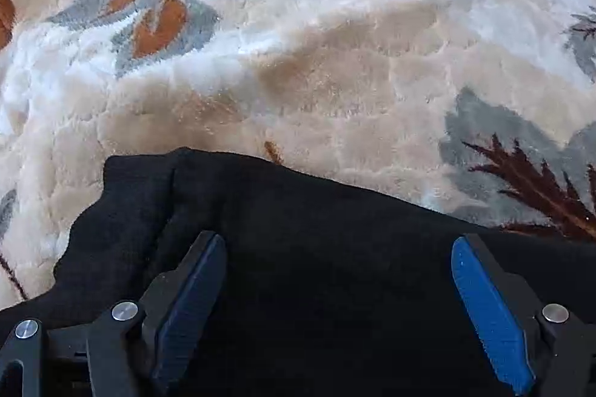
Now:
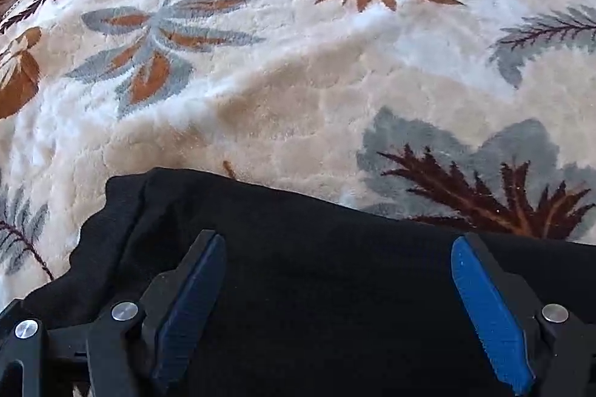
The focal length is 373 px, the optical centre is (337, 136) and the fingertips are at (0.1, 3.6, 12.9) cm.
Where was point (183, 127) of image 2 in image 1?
[210, 93]
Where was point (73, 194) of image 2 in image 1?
[52, 178]
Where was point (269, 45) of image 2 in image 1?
out of view
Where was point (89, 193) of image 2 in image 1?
[76, 179]
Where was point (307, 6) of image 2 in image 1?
out of view
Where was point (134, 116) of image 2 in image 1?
[140, 74]
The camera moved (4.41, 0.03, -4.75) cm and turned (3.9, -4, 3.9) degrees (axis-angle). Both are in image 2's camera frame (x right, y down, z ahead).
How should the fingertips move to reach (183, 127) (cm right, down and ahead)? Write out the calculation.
Same point in image 1: (210, 93)
Lens distortion: too large to triangulate
Estimated depth ≈ 19.7 cm
Right of the camera ≈ -8.7 cm
Down from the camera ≈ -0.5 cm
From the fingertips = (right, down, depth) - fingertips = (-8.7, -0.5, 19.7) - (0.1, 3.6, 12.9) = (-8.8, -4.1, 6.8) cm
Between the fingers? no
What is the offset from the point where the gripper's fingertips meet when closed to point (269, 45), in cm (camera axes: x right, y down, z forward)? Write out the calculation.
Same point in image 1: out of view, so can't triangulate
Estimated depth ≈ 23.5 cm
Right of the camera ≈ -4.4 cm
Down from the camera ≈ -5.9 cm
From the fingertips = (right, down, depth) - fingertips = (-4.4, -5.9, 23.5) - (0.1, 3.6, 12.9) = (-4.5, -9.5, 10.6) cm
Between the fingers? no
